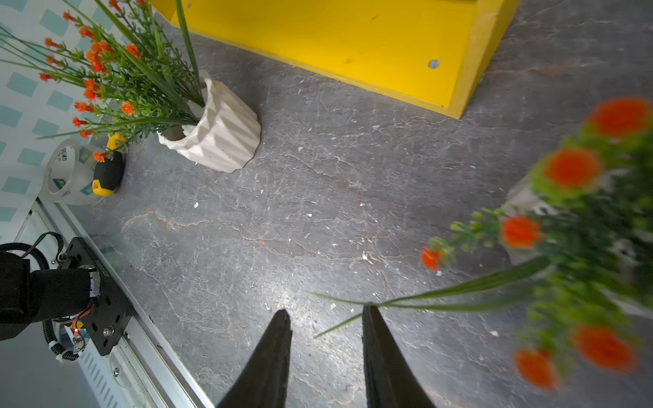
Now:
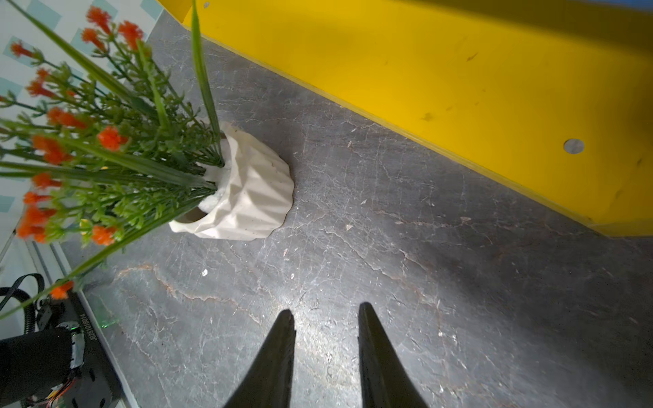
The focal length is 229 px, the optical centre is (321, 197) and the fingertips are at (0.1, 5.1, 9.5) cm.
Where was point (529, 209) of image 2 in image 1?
[414, 112]
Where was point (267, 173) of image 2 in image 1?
[236, 109]
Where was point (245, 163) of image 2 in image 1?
[218, 97]
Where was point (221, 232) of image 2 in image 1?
[204, 151]
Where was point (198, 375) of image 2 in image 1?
[194, 279]
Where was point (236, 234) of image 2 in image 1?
[216, 156]
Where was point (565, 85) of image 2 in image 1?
[428, 26]
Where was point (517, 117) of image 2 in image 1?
[402, 51]
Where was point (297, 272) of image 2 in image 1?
[265, 188]
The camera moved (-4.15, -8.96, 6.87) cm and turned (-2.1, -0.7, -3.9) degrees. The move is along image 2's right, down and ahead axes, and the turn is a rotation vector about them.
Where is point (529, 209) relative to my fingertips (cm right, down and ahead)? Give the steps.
Same point in image 1: (414, 112)
Lens distortion: small
Without the rotation = (414, 112) rotated by (2.1, 0.7, 3.9) degrees = (425, 109)
Parallax in x = 425 - 529 = -104 px
Pixels from centre = 425 - 321 = 104 px
Depth = (focal length * move right - pixels from centre * move ahead) / parallax = (229 * (-4.15) - 104 * 6.87) / (-104) = (-950.35 - 714.48) / (-104) = -1664.83 / (-104) = 16.0 cm
Right of the camera = (x - centre x) * depth / focal length = (529 - 321) * 16.0 / 229 = 14.5 cm
Down from the camera = (y - centre y) * depth / focal length = (209 - 197) * 16.0 / 229 = 0.8 cm
Offset = (right, down, depth) - fingertips = (14.5, 0.8, 16.0) - (0.1, 5.1, 9.5) = (14.4, -4.3, 6.5) cm
Is that point where the fingertips would close? no
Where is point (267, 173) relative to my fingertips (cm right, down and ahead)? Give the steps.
Same point in image 1: (236, 109)
Lens distortion: small, but non-square pixels can throw off triangulation
Estimated depth ~ 18.5 cm
Right of the camera ~ -4.3 cm
Down from the camera ~ -1.8 cm
Offset = (right, down, depth) - fingertips = (-4.3, -1.8, 18.5) - (0.1, 5.1, 9.5) = (-4.4, -6.9, 9.0) cm
Is that point where the fingertips would close? no
